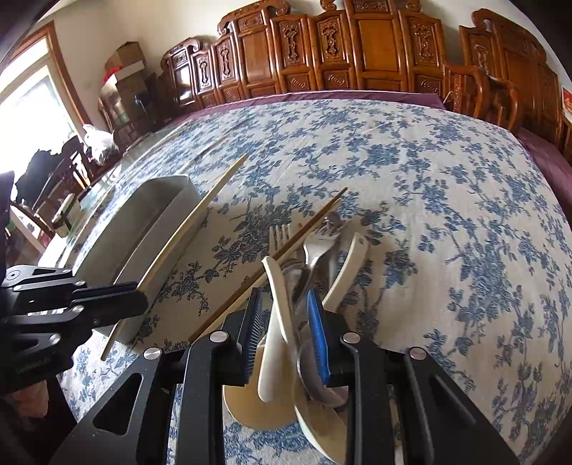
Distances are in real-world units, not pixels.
The point at <322, 139> and the point at <332, 382> are 34.5 cm apart.
The point at <259, 68> has a depth from the camera of 101.7 cm.
The distance from the point at <441, 249> to the point at <307, 365> is 15.3 cm.
The point at <322, 139> lies at roughly 32.9 cm from the camera.
The point at <332, 382> lies at roughly 6.3 cm from the camera.
Looking at the point at <396, 309> and the point at <307, 365>, the camera sits closer to the point at <307, 365>.
Taking depth into account, the point at <455, 205> and the point at <396, 309> are 14.6 cm apart.
The depth at the point at <455, 205> is 18.7 cm.
